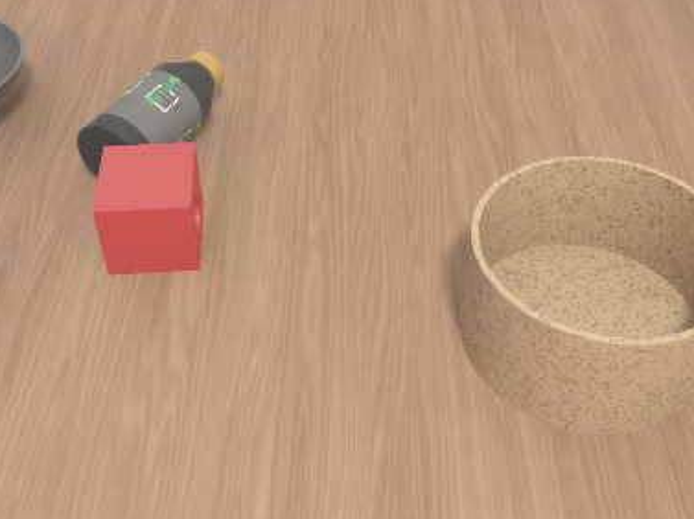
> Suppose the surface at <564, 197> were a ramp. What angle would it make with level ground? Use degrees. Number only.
90
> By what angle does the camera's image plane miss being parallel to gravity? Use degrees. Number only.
45
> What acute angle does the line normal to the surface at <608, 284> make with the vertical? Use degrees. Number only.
0
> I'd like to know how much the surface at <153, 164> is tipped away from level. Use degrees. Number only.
0
